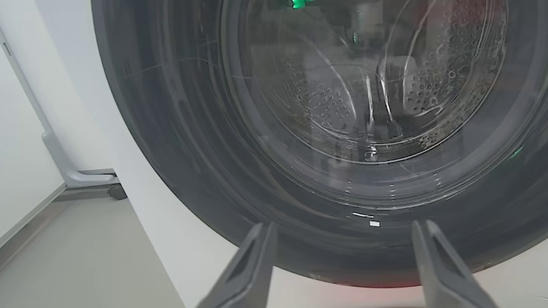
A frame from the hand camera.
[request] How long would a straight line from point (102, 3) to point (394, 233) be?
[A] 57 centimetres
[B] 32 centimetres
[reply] B
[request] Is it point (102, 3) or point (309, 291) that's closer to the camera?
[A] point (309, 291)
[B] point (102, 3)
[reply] B
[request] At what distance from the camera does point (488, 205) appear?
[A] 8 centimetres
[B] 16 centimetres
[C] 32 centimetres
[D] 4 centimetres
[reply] C
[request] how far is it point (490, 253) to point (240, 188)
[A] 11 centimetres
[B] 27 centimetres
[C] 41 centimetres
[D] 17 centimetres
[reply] B
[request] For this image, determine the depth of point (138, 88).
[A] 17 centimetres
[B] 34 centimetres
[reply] B
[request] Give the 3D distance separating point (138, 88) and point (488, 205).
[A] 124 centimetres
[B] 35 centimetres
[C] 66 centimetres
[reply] B
